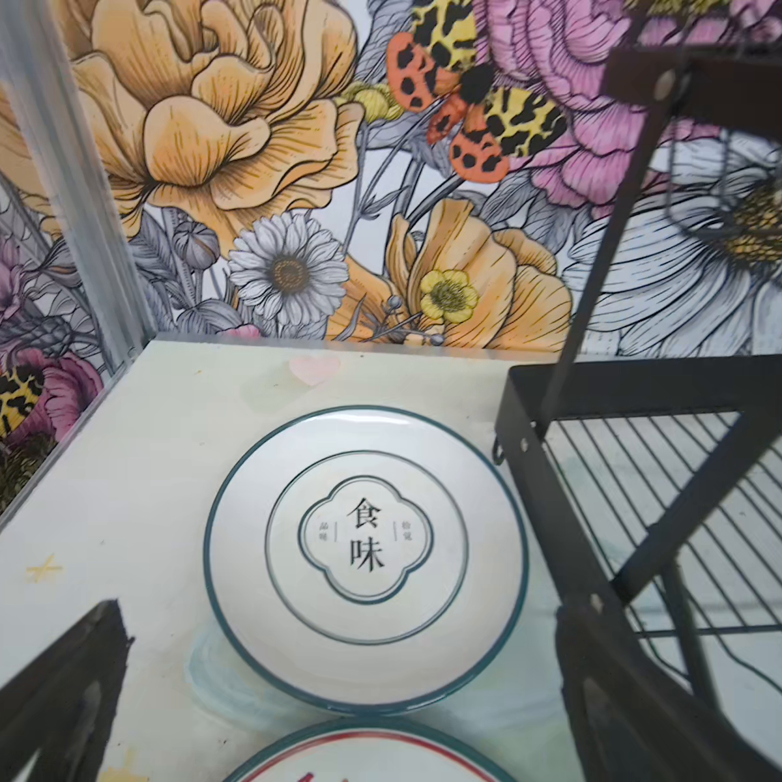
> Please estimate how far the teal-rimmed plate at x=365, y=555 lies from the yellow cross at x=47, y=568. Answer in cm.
20.7 cm
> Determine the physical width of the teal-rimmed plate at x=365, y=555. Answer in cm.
19.3 cm
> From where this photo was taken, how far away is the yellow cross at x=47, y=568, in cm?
28.7 cm
